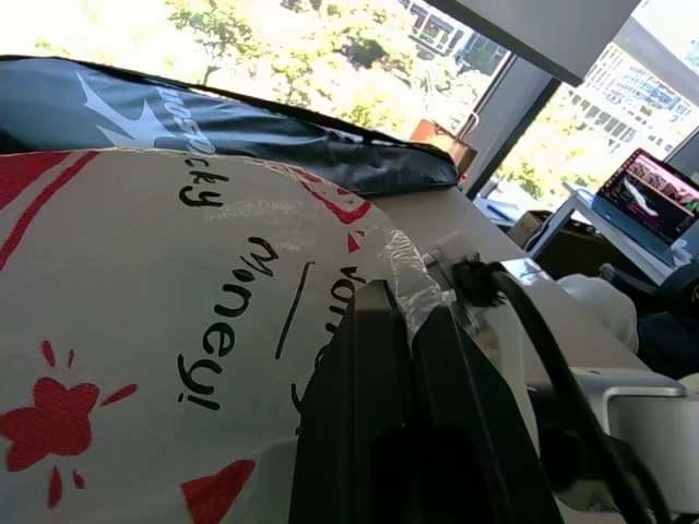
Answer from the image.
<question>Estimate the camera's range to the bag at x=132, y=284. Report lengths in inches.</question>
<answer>about 4.1 in</answer>
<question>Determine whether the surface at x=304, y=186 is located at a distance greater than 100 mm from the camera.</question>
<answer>yes</answer>
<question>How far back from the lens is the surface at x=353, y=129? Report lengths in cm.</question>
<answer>about 65.7 cm</answer>
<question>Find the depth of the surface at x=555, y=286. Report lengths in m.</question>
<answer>about 0.730 m</answer>
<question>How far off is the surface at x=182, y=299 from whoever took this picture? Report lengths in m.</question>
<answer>about 0.105 m</answer>
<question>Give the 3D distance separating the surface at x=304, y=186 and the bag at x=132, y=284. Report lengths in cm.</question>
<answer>about 5.7 cm</answer>
